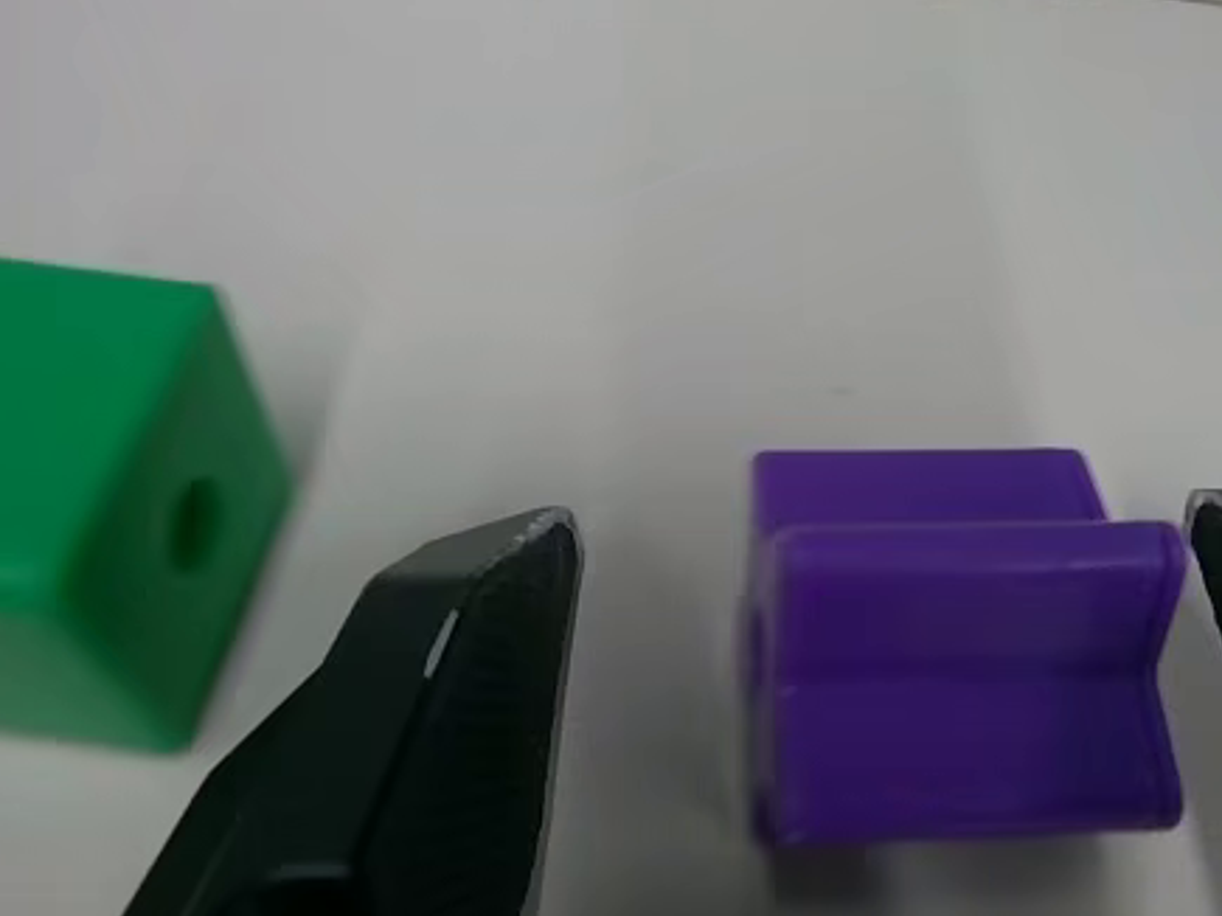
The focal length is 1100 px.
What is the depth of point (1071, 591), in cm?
7.7
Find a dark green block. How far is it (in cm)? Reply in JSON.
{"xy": [54, 498], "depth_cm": 7.4}
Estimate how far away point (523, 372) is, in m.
0.121
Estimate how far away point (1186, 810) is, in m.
0.098
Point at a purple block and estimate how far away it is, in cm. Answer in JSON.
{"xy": [970, 639], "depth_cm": 8.1}
